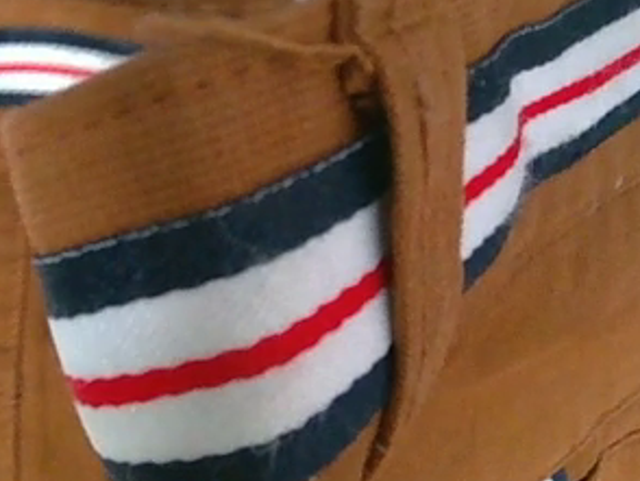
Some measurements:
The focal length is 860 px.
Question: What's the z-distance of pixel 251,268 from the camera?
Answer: 6.1 cm

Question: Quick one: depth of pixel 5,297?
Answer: 18.5 cm

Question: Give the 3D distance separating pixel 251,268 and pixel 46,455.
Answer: 14.0 cm

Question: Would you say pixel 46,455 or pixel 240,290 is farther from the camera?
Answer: pixel 46,455

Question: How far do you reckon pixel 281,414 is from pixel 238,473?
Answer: 0.5 cm

